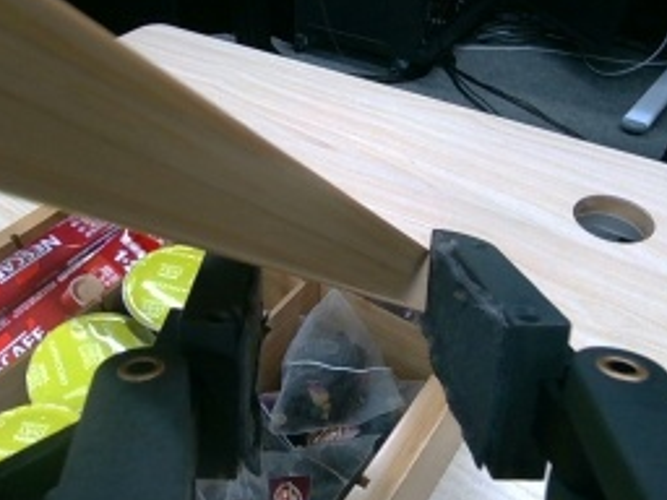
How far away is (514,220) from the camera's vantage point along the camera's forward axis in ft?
1.293

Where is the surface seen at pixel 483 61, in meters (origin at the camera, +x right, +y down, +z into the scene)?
(0.514, -0.652, 1.974)

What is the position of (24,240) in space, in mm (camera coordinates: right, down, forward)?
(-156, -4, 276)

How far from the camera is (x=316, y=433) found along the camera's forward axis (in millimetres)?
220

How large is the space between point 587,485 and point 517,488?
21.6 cm

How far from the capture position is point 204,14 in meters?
1.738

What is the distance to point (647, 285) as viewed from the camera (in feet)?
1.149

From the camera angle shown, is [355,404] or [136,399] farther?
[355,404]

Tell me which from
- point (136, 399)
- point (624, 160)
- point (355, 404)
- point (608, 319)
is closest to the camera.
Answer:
point (136, 399)

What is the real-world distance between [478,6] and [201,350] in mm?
2156

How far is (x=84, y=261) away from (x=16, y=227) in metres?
0.052

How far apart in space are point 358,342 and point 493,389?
15.1cm

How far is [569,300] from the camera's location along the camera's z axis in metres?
0.341

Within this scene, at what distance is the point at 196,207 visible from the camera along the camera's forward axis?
5.9 cm

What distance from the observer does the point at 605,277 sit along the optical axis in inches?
13.98

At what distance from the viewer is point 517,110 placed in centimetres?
172.8

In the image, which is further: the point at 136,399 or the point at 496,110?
the point at 496,110

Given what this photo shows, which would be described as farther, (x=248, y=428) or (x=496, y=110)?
(x=496, y=110)

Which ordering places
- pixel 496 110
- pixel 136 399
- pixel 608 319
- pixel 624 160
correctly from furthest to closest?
pixel 496 110 → pixel 624 160 → pixel 608 319 → pixel 136 399

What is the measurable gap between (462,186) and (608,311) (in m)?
0.135

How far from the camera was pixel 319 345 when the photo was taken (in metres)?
0.224

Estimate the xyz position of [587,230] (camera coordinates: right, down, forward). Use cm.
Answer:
(17.0, -1.3, 39.2)

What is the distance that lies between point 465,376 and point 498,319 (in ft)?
0.046
